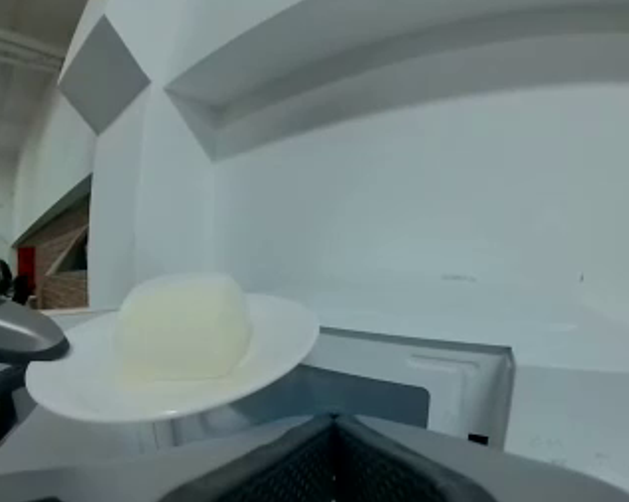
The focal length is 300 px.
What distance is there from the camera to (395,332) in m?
0.17

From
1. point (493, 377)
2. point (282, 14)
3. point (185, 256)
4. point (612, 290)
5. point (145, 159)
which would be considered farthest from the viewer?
point (185, 256)

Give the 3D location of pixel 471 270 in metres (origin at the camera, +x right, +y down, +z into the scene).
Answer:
(0.229, 0.028, 0.403)

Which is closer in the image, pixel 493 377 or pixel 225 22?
pixel 493 377

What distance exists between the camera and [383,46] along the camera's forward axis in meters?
0.49

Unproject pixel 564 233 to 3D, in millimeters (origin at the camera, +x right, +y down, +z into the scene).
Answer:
(339, -28, 329)

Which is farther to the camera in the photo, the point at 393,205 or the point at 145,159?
the point at 145,159

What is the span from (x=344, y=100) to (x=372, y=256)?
0.30 m

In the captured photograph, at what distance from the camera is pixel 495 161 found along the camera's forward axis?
1.270ft

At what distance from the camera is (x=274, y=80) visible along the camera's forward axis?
0.64m

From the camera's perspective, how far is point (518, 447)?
10.0 cm

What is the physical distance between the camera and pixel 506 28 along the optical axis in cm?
36.8

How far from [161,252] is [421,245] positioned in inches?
21.87

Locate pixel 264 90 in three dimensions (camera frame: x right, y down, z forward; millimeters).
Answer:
(-122, -380, 666)

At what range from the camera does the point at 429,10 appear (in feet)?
1.32

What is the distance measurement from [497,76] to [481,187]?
18.5 centimetres

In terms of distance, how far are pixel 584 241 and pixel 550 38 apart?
322 mm

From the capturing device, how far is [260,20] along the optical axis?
45.8 centimetres

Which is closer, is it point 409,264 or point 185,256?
point 409,264

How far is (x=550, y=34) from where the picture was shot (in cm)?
32.9

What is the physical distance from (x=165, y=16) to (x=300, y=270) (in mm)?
739

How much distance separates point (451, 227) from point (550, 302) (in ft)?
0.59

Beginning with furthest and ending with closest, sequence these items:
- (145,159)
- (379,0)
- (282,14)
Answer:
(145,159) → (282,14) → (379,0)
